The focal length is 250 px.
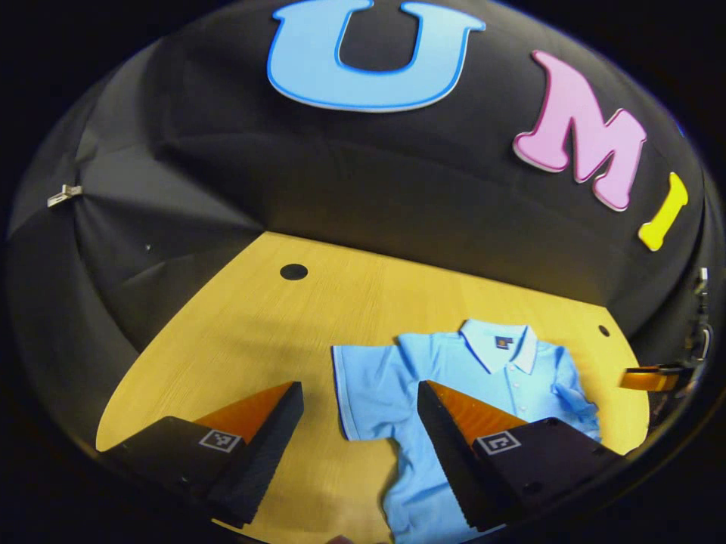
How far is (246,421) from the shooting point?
3.33 inches

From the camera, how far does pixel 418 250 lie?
513 mm

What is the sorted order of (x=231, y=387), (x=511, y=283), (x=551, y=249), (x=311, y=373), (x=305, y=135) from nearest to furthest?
(x=231, y=387) < (x=311, y=373) < (x=305, y=135) < (x=551, y=249) < (x=511, y=283)

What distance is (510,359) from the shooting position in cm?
33.5

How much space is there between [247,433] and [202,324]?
299mm

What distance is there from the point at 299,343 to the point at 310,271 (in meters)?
0.19

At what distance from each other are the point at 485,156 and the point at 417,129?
0.12 m

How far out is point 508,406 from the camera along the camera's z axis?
25.3cm

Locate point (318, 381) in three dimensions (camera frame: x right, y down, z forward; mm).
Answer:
(-57, 156, 273)

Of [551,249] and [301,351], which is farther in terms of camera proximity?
[551,249]

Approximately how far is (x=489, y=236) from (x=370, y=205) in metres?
0.25

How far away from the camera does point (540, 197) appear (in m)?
0.33

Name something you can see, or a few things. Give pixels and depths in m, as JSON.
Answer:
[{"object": "wooden worktop", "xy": [243, 332], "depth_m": 0.313}]

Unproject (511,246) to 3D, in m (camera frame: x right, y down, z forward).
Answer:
(0.314, -0.062, 0.440)

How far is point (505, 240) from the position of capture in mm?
432

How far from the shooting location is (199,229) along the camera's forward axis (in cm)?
46.4

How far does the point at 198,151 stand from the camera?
1.111 ft

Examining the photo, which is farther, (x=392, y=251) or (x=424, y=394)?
(x=392, y=251)
